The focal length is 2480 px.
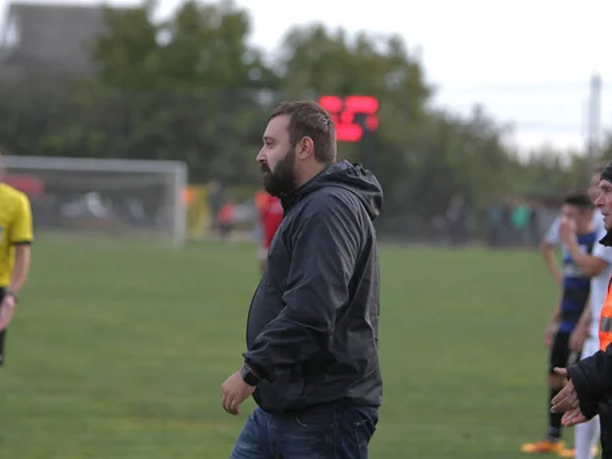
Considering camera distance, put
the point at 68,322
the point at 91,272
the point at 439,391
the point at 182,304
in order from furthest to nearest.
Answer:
the point at 91,272 > the point at 182,304 > the point at 68,322 > the point at 439,391

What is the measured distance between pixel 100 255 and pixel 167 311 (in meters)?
33.2

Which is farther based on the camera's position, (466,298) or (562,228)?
(466,298)

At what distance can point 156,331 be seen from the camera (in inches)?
1350

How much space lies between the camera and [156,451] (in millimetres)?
18233

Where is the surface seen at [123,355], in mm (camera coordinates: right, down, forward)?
(-2145, 1479, 29107)

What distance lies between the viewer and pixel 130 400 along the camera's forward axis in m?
22.8

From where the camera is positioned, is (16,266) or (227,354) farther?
(227,354)

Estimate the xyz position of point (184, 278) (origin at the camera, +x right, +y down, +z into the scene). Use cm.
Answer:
(-269, 108, 5500)

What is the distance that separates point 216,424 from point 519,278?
42.6 m

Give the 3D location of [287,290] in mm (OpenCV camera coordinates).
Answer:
(-70, 228, 9336)

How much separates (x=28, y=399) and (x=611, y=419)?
527 inches

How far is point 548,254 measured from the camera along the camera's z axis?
21.8 meters

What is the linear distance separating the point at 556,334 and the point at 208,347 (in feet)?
39.9

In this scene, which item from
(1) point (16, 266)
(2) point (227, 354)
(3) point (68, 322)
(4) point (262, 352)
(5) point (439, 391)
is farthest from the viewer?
(3) point (68, 322)

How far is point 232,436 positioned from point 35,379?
589cm

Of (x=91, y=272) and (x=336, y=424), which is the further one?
(x=91, y=272)

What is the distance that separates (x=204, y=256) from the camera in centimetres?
7400

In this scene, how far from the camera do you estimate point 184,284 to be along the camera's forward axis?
167 ft

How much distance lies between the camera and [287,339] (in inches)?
357

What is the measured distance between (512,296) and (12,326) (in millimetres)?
18121

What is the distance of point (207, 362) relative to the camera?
28.4 meters

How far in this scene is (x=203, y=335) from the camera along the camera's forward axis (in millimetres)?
33623
